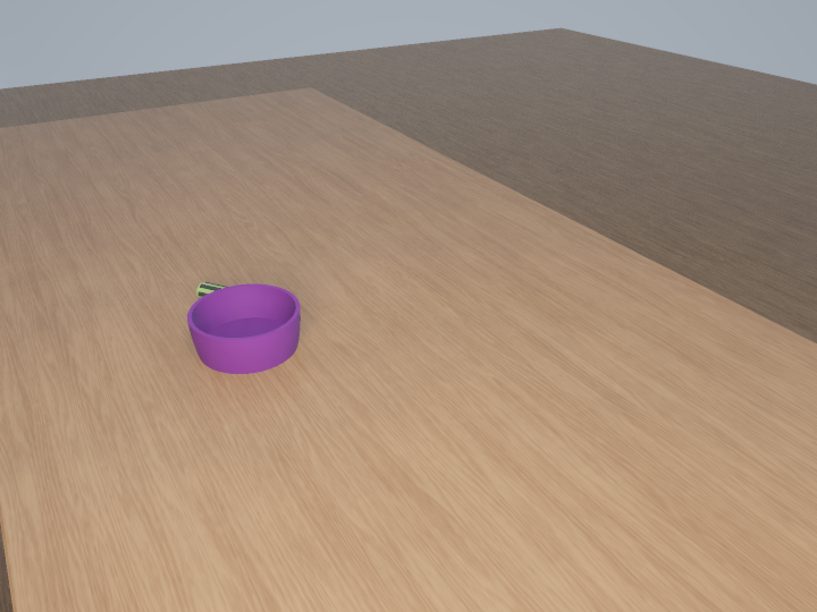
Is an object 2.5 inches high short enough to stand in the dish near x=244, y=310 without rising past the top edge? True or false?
False

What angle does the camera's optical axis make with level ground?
Approx. 30°

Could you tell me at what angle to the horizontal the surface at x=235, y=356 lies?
Approx. 84°

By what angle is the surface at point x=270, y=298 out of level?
Approx. 86°

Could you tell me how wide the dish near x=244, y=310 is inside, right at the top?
Approx. 3.7 inches

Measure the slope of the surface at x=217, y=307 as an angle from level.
Approx. 85°

